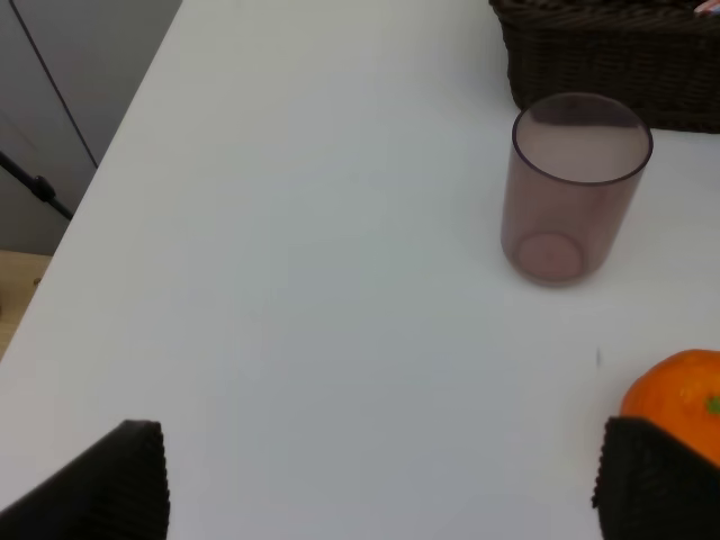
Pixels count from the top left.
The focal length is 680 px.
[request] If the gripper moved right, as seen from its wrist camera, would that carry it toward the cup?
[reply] yes
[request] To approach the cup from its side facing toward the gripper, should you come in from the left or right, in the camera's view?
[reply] left
